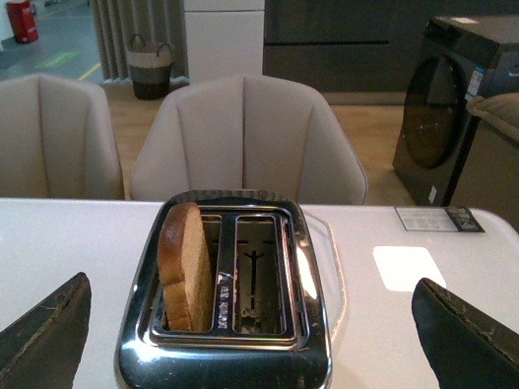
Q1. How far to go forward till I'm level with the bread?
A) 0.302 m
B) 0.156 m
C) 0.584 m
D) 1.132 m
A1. B

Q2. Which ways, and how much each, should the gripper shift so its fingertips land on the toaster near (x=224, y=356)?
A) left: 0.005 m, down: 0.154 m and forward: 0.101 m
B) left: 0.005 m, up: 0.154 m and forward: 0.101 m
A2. A

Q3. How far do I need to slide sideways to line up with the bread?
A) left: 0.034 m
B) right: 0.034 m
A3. A

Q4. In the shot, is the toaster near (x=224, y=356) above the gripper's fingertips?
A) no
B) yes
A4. A

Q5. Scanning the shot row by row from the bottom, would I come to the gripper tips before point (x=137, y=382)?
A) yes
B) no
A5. B

